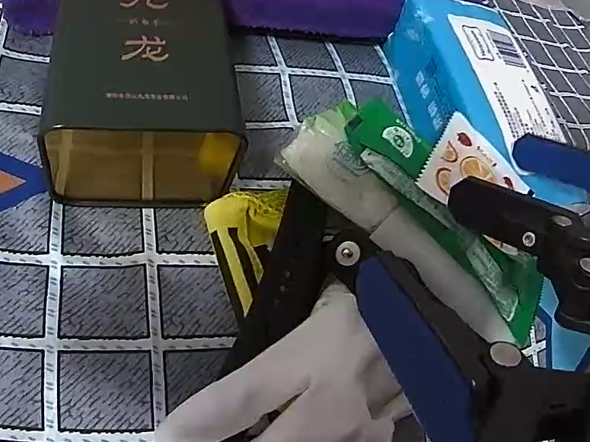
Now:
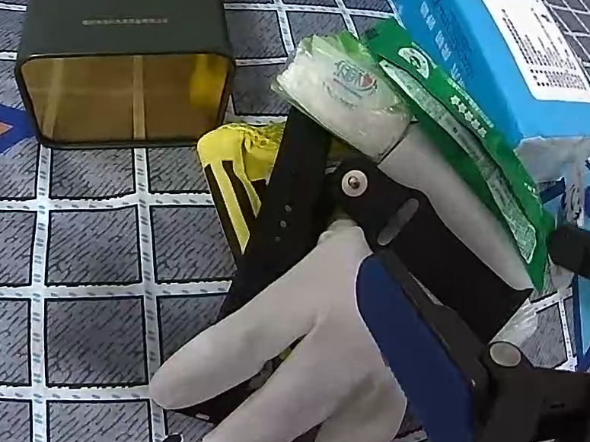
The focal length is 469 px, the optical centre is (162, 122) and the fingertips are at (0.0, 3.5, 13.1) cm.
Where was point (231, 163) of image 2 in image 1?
[235, 231]
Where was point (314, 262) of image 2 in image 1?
[310, 328]
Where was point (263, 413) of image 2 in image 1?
out of view
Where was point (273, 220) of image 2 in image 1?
[273, 285]
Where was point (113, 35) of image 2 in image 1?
[134, 109]
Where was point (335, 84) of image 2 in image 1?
[334, 163]
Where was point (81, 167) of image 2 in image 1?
[91, 224]
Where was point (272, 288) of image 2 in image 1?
[271, 350]
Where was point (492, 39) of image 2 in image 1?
[482, 112]
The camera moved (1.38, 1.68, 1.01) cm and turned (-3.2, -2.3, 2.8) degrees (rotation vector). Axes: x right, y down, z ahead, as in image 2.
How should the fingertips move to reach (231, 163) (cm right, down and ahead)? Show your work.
Match in image 1: (235, 231)
Lens distortion: too large to triangulate
Depth by eye ≈ 18.0 cm
Right of the camera = (x - centre x) × depth / focal length = (231 - 162) × 18.0 / 469 = 2.6 cm
Down from the camera = (y - centre y) × depth / focal length = (163 - 122) × 18.0 / 469 = 1.6 cm
Offset = (right, down, depth) - fingertips = (2.6, 1.6, 18.0) - (0.0, 3.5, 13.1) = (2.6, -1.9, 4.9) cm
Between the fingers? no
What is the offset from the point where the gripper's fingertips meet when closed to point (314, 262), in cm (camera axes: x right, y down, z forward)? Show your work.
Match in image 1: (310, 328)
Lens distortion: too large to triangulate
Depth by eye ≈ 13.8 cm
Right of the camera ≈ 4.8 cm
Down from the camera ≈ 4.4 cm
Offset = (right, down, depth) - fingertips = (4.8, 4.4, 13.8) - (0.0, 3.5, 13.1) = (4.8, 0.9, 0.7) cm
Between the fingers? maybe
